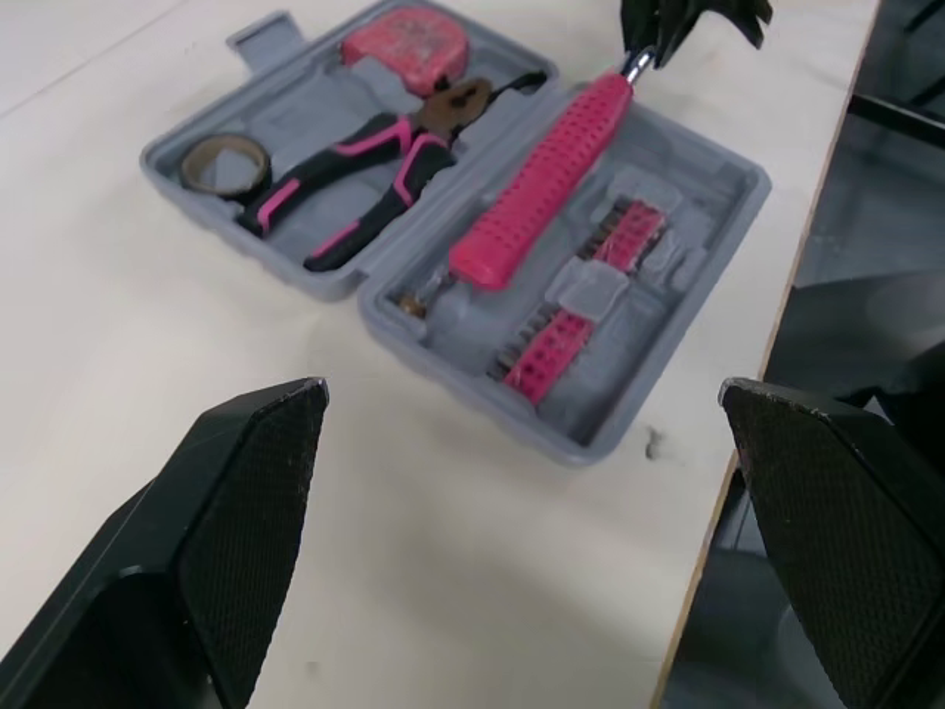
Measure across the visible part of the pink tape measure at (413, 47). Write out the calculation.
Actual size ≈ 6.3 cm
Edges: (362, 25), (464, 69)
Apparent size = √((464 − 362)² + (69 − 25)²) = 111 px
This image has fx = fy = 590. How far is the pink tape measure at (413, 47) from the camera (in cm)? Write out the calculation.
Distance from the camera = focal length × actual size ÷ apparent size = 590 × 6.3 ÷ 111 = 33.5 cm
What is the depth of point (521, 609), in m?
0.203
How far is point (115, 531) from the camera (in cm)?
6.0
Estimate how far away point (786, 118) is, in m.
0.362
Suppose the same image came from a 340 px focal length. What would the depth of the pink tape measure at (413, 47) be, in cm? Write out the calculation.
Distance from the camera = focal length × actual size ÷ apparent size = 340 × 6.3 ÷ 111 = 19.3 cm
